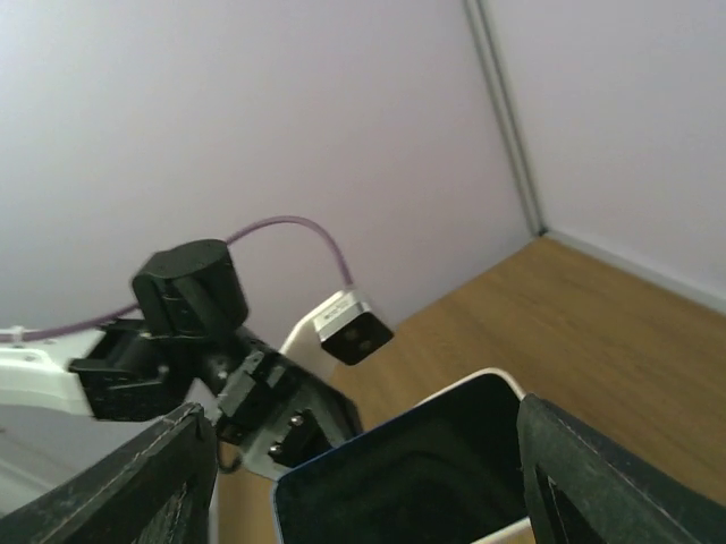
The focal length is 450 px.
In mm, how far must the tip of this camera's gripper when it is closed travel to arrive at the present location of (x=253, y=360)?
196

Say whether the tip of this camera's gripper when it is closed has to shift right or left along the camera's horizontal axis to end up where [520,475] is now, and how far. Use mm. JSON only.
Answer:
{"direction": "right", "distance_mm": 72}

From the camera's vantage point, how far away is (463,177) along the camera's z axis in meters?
0.808

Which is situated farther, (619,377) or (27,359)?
(619,377)

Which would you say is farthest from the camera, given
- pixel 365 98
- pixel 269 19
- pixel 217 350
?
pixel 365 98

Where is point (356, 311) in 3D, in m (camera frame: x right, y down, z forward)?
(-0.005, 0.024, 0.284)

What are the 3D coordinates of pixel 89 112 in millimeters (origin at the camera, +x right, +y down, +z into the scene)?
(-378, -221, 601)

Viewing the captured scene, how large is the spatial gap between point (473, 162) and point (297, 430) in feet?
2.155

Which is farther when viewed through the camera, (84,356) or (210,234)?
(210,234)

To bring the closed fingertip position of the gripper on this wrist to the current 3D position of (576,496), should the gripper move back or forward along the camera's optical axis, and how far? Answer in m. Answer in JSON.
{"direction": "back", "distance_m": 0.024}

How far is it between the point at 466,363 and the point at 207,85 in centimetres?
55.2

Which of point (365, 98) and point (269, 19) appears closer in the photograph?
point (269, 19)

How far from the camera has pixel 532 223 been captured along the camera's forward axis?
88.0 cm

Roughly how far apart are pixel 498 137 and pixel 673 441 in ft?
1.816

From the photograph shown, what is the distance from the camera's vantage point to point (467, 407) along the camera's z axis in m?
0.231

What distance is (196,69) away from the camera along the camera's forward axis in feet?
2.038

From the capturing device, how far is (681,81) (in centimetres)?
46.3

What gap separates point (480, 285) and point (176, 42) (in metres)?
0.609

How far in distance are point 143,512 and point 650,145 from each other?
2.117 feet

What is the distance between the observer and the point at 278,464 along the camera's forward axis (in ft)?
0.850

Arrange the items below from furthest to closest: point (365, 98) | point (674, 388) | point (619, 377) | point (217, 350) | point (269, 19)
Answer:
1. point (365, 98)
2. point (269, 19)
3. point (619, 377)
4. point (674, 388)
5. point (217, 350)

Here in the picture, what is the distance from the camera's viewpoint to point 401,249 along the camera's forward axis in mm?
822

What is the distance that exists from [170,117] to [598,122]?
60.0 centimetres

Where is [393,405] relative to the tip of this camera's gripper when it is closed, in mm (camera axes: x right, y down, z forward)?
(41, 161, 559)

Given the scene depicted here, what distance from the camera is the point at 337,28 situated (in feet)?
2.156

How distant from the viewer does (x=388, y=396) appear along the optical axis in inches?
26.44

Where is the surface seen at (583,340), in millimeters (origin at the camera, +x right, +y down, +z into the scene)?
(296, 90, 597)
